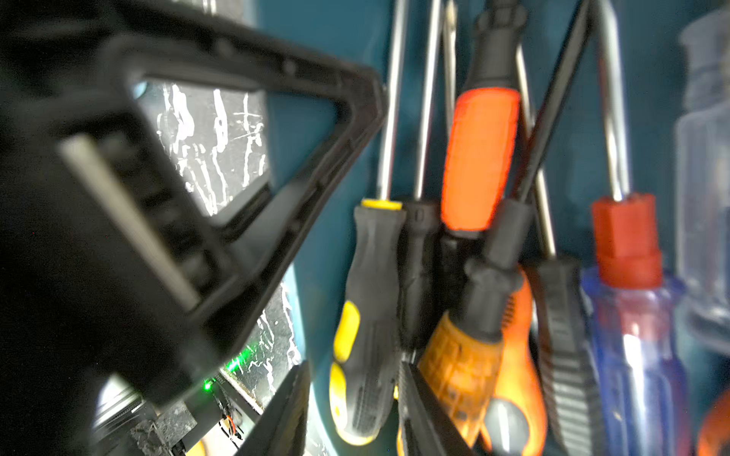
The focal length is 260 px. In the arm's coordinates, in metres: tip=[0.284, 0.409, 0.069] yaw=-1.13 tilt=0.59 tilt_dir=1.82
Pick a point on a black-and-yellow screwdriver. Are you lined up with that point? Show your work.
Black-and-yellow screwdriver: pixel (367, 316)
Where the gripper would land: (356, 376)
Offset right in the picture ≈ 0.003 m
Offset up in the picture ≈ 0.026 m
Picture right, in the arm's axes = (cos(yaw), sin(yaw)) = (cos(-1.13), sin(-1.13)) = (0.427, -0.904)
Picture up, in the arm's axes = (-sin(yaw), cos(yaw)) = (0.904, 0.427)
Move = offset right * picture right + offset up * picture up = 0.003 * (0.427, -0.904) + 0.026 * (0.904, 0.427) = (0.025, 0.008) m
Goal = tip + move = (0.284, 0.409) + (0.025, 0.008) = (0.309, 0.417) m
Distance to move = sqrt(0.025^2 + 0.008^2) = 0.026 m
Lined up (within 0.02 m)? 0.026 >= 0.02, so no
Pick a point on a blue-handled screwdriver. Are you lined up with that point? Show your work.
Blue-handled screwdriver: pixel (631, 335)
Where the gripper would land: (356, 376)
Offset right in the picture ≈ 0.073 m
Offset up in the picture ≈ 0.030 m
Picture right, in the arm's axes = (cos(yaw), sin(yaw)) = (cos(-1.13), sin(-1.13)) = (0.427, -0.904)
Picture up, in the arm's axes = (-sin(yaw), cos(yaw)) = (0.904, 0.427)
Move = offset right * picture right + offset up * picture up = 0.073 * (0.427, -0.904) + 0.030 * (0.904, 0.427) = (0.058, -0.053) m
Goal = tip + move = (0.284, 0.409) + (0.058, -0.053) = (0.342, 0.356) m
Distance to move = sqrt(0.058^2 + (-0.053)^2) = 0.079 m
Lined up (within 0.02 m)? 0.079 >= 0.02, so no
